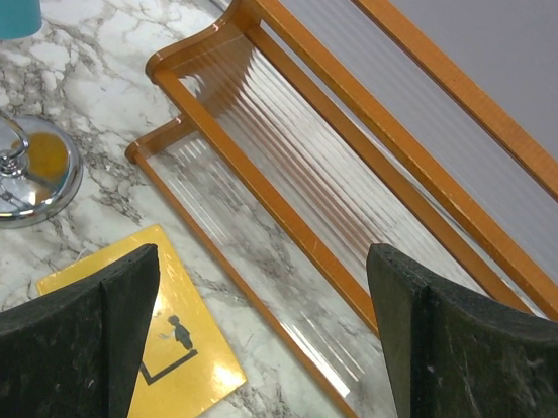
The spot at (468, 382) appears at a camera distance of 3 in.
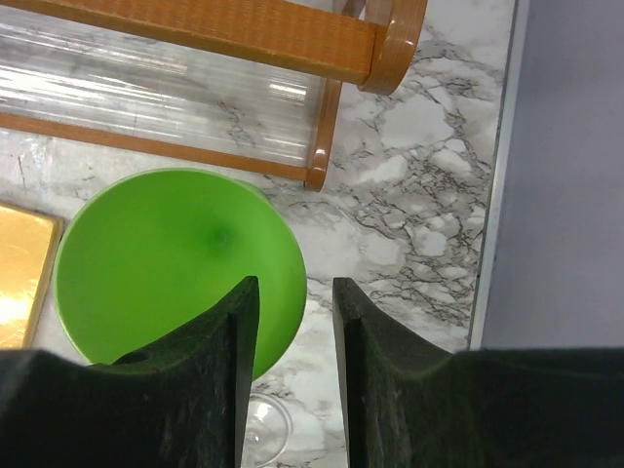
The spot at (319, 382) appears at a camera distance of 13 in.
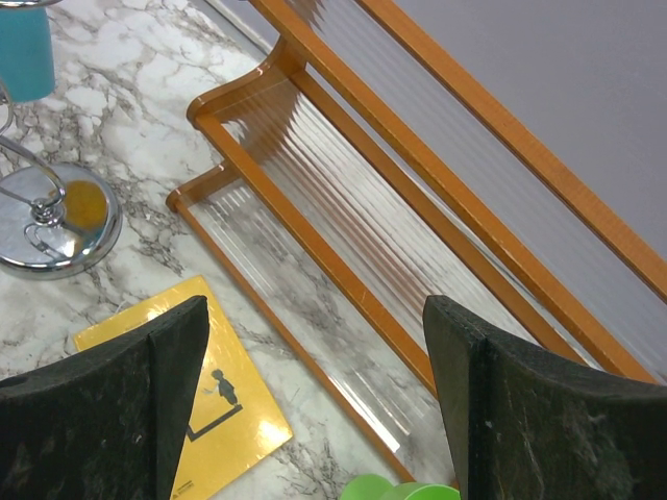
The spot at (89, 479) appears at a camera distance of 3 in.
